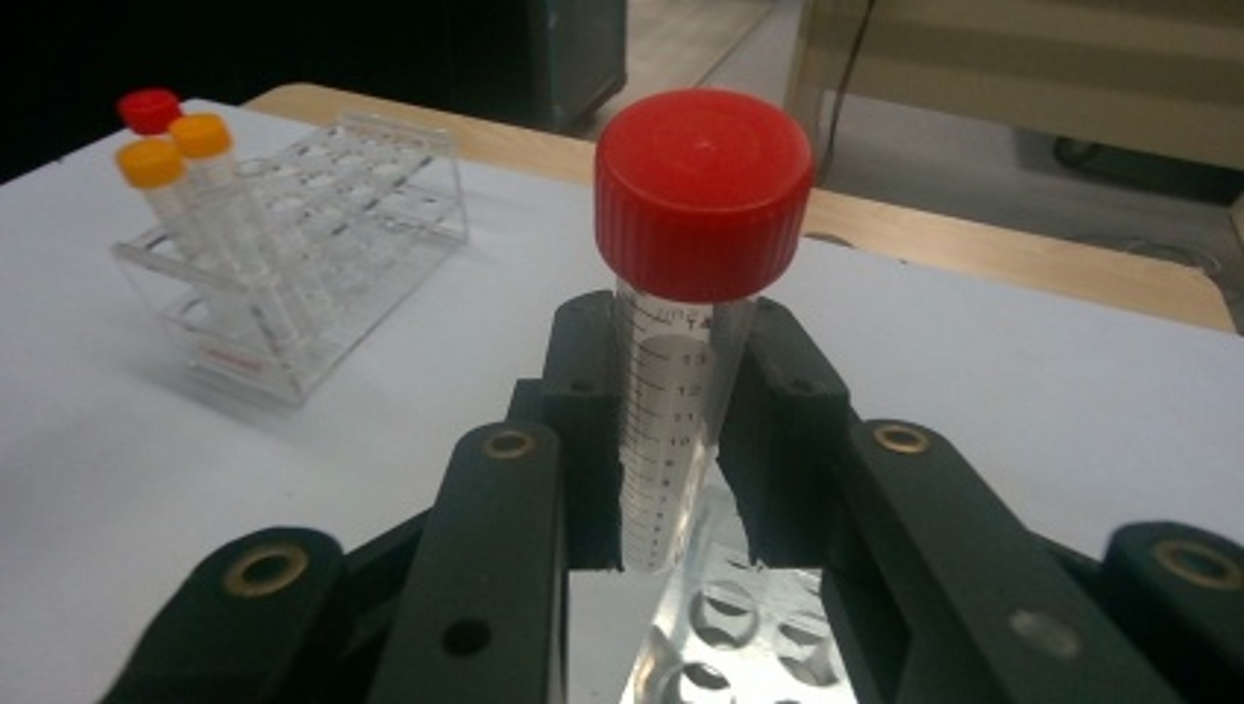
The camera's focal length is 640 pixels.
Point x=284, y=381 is 16 millimetres above the table.
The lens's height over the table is 241 millimetres.
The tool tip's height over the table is 157 millimetres.
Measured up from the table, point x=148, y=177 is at 114 millimetres.
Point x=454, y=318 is 0 millimetres above the table.
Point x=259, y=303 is 62 millimetres above the table.
